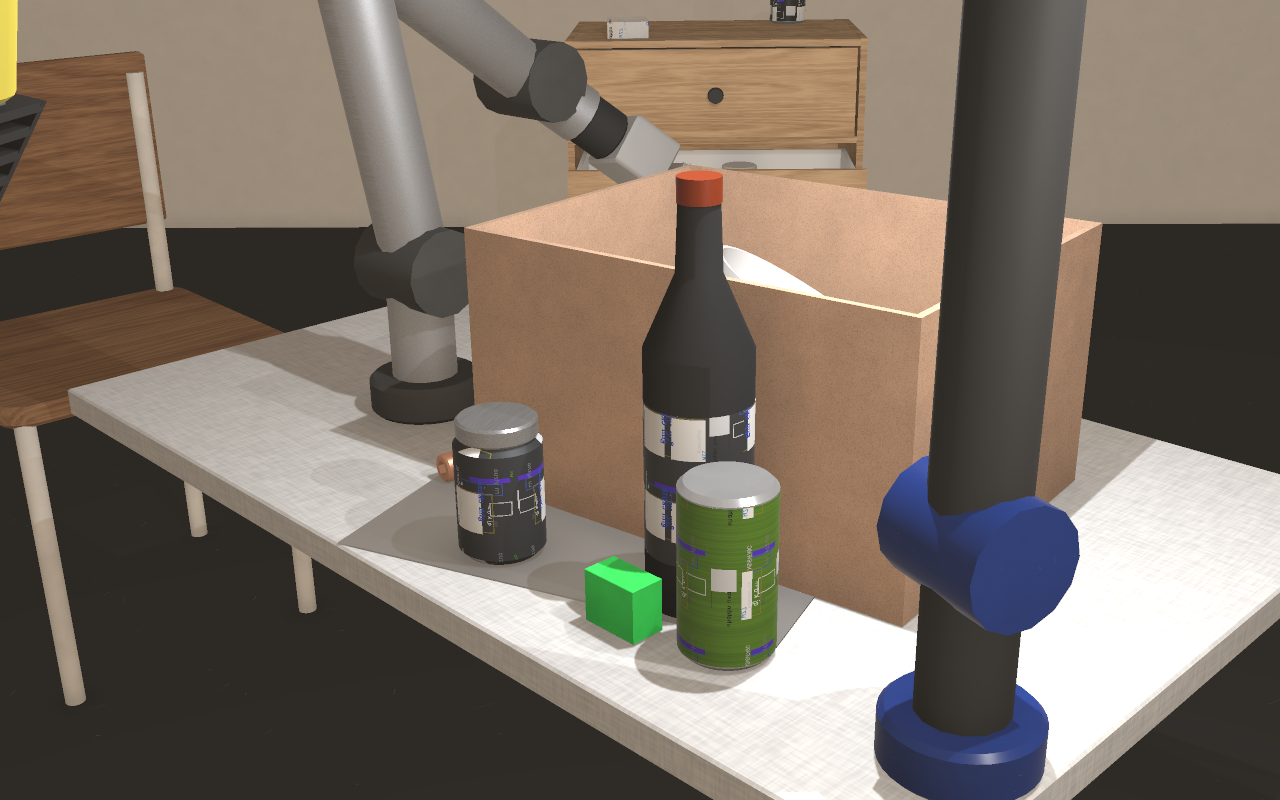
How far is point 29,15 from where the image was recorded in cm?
443.2

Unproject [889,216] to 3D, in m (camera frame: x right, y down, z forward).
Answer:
(0.214, -0.157, 1.192)

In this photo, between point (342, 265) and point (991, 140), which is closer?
point (991, 140)

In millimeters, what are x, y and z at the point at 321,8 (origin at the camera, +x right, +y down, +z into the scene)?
(-268, -330, 1171)

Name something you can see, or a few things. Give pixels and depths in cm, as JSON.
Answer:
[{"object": "block", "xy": [623, 599], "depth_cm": 92.1}, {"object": "can", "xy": [727, 564], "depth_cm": 86.3}]

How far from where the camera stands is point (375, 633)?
2.18m

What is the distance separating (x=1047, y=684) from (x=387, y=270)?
68.9 cm

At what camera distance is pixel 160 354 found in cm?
202.9

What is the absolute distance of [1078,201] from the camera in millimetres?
4519

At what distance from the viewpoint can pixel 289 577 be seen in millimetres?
2352

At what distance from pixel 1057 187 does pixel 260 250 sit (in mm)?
3981

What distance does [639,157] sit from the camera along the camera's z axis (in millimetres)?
1495

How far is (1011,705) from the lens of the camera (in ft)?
2.55

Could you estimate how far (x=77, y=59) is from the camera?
7.070 ft

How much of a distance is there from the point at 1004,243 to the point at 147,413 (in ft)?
3.08

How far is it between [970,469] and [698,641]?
9.88 inches

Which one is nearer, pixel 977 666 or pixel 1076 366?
pixel 977 666

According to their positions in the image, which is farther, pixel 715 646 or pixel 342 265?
pixel 342 265
